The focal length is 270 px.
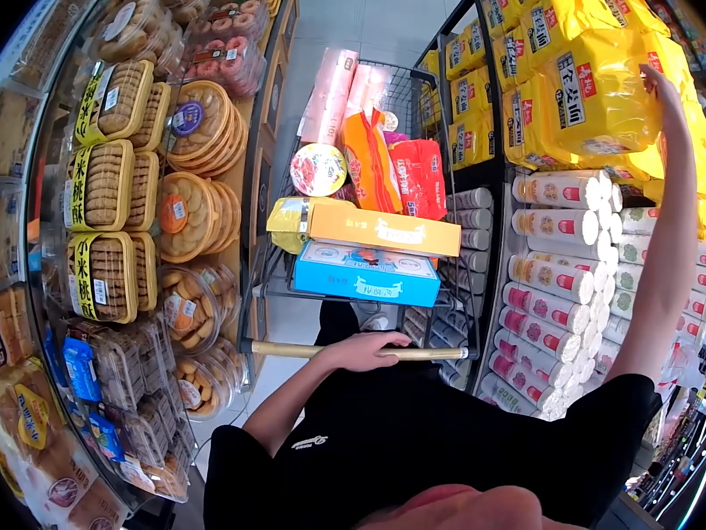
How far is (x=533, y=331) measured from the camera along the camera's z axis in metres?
0.508

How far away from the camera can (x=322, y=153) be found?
0.597 m

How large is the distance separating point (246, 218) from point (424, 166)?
2.017 ft

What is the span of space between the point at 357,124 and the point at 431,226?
258 mm

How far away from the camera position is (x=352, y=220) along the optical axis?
0.472 metres

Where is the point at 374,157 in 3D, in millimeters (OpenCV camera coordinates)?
(41, -212, 504)

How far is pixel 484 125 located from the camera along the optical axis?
2.415 ft

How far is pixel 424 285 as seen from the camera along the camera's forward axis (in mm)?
500

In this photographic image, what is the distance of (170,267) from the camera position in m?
0.592

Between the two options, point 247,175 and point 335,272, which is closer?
point 335,272

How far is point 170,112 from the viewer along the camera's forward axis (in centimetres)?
42.3

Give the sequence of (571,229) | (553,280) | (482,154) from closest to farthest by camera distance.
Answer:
(571,229) → (553,280) → (482,154)

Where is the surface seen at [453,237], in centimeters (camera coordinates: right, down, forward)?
(18.5, -5.0, 47.6)

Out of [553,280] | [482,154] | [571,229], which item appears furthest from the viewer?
[482,154]

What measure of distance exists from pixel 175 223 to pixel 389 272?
52.9cm

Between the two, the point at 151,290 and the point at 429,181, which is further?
the point at 429,181

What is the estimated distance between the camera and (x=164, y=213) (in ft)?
1.835

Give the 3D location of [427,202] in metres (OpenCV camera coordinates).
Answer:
(0.165, -0.138, 0.573)

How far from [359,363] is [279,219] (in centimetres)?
34.2

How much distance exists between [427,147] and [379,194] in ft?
0.528

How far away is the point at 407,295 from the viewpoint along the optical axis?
50.8 cm

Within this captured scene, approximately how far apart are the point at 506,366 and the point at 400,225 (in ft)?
1.542
